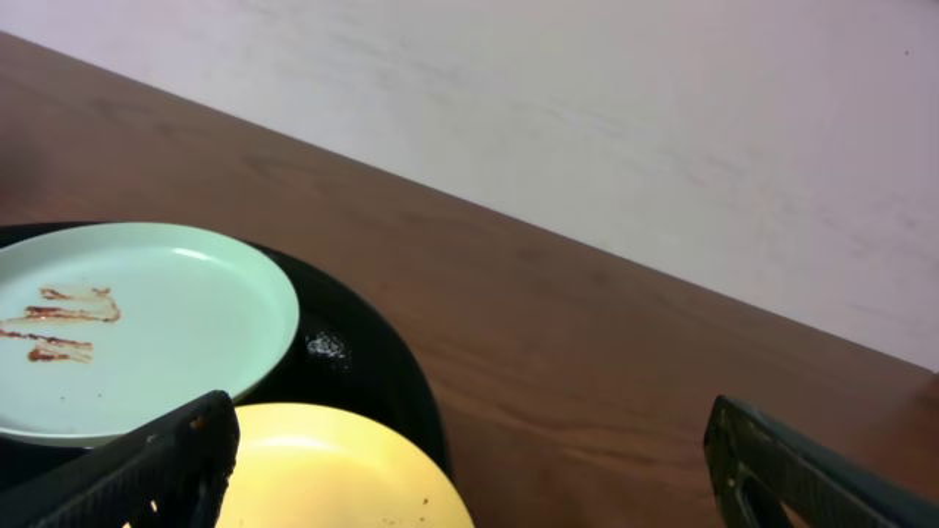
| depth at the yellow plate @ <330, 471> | 24.4 cm |
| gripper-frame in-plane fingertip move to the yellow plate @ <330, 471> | left 7.0 cm, down 12.8 cm |
